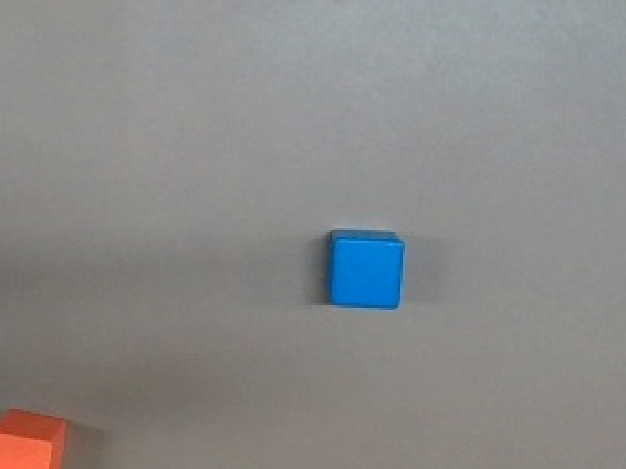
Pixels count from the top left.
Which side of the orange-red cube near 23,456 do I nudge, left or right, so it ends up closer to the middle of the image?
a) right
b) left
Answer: b)
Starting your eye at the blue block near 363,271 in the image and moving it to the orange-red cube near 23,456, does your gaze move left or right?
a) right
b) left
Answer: b)
